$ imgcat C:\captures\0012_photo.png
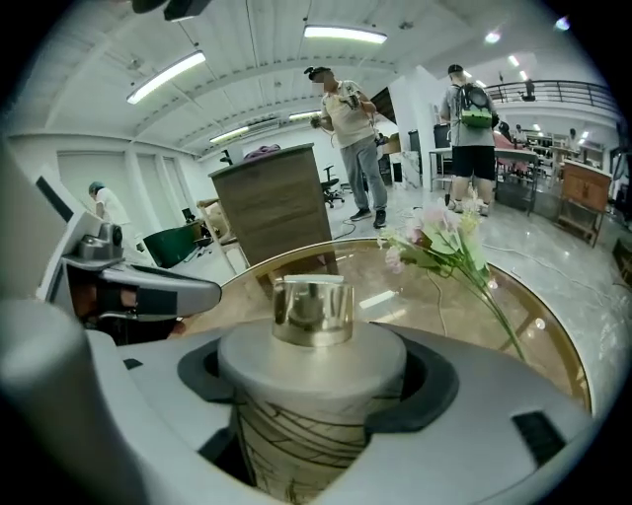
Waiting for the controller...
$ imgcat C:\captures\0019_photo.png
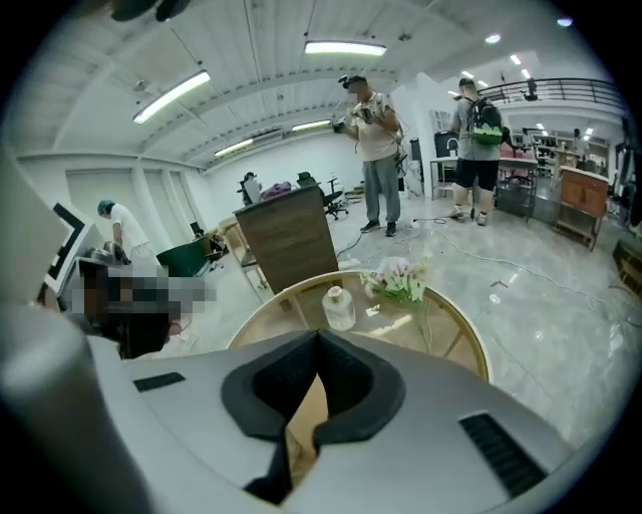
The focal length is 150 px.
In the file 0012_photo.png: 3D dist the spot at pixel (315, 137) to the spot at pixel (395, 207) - 4.31 meters
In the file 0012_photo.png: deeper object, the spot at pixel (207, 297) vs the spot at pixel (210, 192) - the spot at pixel (210, 192)
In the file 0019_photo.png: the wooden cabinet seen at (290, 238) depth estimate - 0.84 meters
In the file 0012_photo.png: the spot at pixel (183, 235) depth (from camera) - 2.33 meters
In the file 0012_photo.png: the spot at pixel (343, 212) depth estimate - 2.18 meters
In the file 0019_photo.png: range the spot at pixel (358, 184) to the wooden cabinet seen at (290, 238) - 5.55 meters
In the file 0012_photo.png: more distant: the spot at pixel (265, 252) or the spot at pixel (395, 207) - the spot at pixel (395, 207)
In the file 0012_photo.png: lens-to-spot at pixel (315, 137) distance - 4.43 meters
